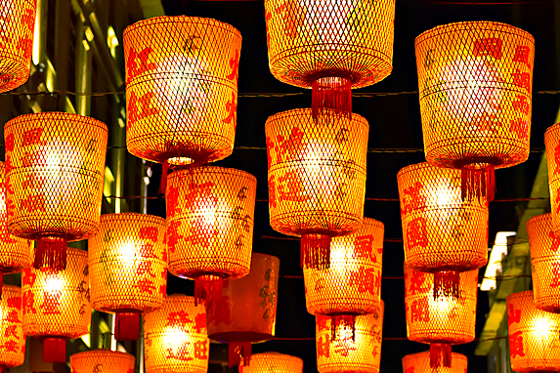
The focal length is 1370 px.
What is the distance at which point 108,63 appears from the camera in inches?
1119

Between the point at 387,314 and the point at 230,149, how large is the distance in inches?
1100

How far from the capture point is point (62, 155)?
30.3 ft

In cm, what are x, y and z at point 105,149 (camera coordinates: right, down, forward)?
(-122, -26, 962)

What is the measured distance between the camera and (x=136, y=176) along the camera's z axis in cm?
3189

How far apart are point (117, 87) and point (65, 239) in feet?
65.0

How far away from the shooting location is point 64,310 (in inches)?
461

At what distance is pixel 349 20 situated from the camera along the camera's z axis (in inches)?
289

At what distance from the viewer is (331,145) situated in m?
9.19

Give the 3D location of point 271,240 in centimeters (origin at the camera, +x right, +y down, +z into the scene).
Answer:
(-20, 124, 3155)

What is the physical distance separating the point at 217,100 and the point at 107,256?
10.4 ft

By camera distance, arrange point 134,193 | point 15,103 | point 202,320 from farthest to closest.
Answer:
point 134,193, point 15,103, point 202,320

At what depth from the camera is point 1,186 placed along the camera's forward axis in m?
10.3

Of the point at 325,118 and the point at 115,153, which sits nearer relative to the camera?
the point at 325,118

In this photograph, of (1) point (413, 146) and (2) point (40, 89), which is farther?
(1) point (413, 146)

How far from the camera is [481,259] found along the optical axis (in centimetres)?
1004

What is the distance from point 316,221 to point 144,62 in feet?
4.91

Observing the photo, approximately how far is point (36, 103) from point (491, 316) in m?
19.4

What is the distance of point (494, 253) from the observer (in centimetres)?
3681

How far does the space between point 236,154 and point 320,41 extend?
17635 millimetres

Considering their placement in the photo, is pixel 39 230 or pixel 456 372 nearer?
pixel 39 230

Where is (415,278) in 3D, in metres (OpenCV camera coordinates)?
(1.20, 0.81, 12.09)

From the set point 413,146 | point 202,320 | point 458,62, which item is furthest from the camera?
point 413,146
